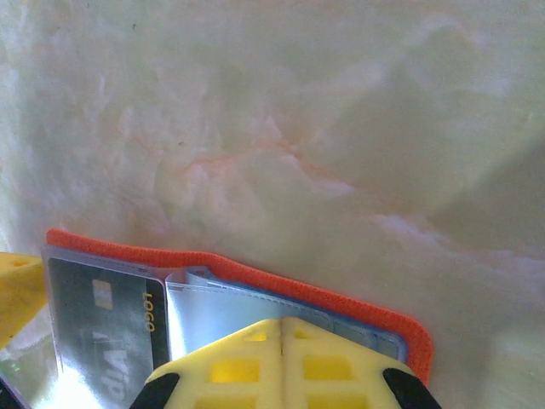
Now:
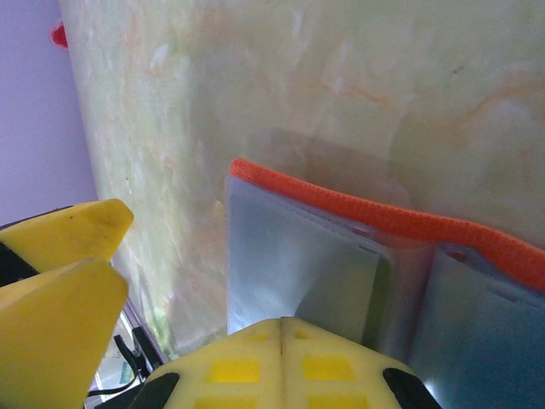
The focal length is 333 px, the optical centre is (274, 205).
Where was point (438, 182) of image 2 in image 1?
[176, 204]
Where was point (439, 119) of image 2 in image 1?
[174, 168]
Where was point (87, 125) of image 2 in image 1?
out of view
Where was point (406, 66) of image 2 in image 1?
[159, 133]
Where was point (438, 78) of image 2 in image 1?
[173, 145]
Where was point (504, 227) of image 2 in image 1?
[201, 231]
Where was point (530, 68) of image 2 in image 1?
[205, 152]
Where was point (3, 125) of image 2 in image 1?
out of view
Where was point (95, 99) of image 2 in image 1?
out of view
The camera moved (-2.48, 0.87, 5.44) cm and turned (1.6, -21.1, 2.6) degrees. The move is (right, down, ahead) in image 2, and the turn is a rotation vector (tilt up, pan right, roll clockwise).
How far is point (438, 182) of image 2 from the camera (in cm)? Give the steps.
Same point in image 1: (176, 204)
Lens distortion: small
Without the rotation = (176, 204) rotated by (-1.6, 21.1, -2.6) degrees = (302, 215)
Parallax in x = 302 - 438 = -136 px
Pixels from centre = 302 - 274 = 28 px
Depth = (focal length * move right - pixels from centre * move ahead) / parallax = (333 * (-2.48) - 28 * 5.44) / (-136) = (-825.84 - 152.32) / (-136) = -978.16 / (-136) = 7.2 cm
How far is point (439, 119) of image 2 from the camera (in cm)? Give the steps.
Same point in image 1: (174, 168)
Lens distortion: small
Without the rotation = (174, 168) rotated by (-1.6, 21.1, -2.6) degrees = (298, 180)
Parallax in x = 298 - 439 = -141 px
Pixels from centre = 298 - 274 = 24 px
Depth = (focal length * move right - pixels from centre * move ahead) / parallax = (333 * (-2.48) - 24 * 5.44) / (-141) = (-825.84 - 130.56) / (-141) = -956.4 / (-141) = 6.8 cm
